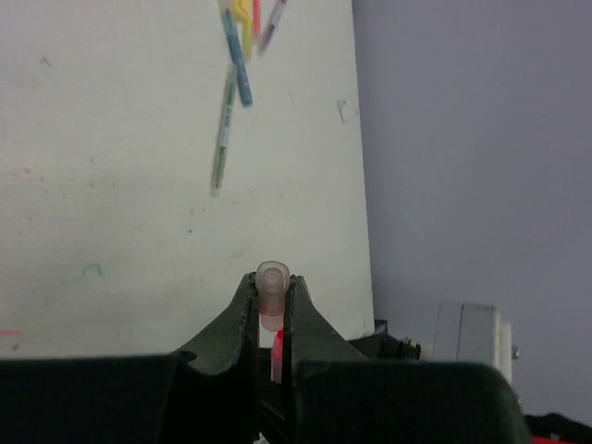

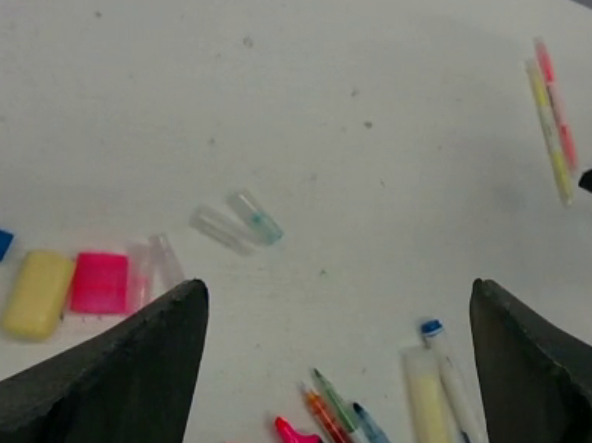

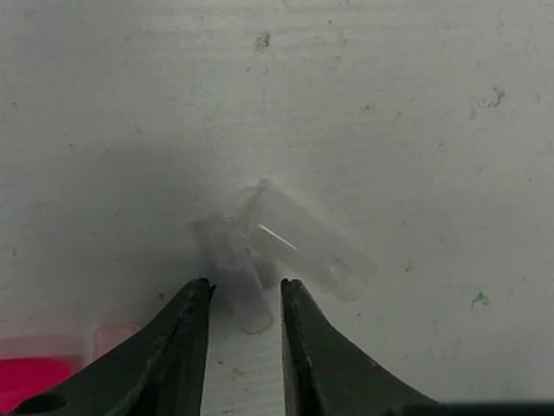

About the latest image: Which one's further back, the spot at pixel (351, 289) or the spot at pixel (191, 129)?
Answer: spot at pixel (351, 289)
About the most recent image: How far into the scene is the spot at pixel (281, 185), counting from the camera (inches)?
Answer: 5.9
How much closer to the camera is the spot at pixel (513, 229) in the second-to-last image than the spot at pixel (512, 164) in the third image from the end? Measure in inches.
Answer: 5.7
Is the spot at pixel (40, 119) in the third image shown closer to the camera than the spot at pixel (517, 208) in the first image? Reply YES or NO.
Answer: YES.
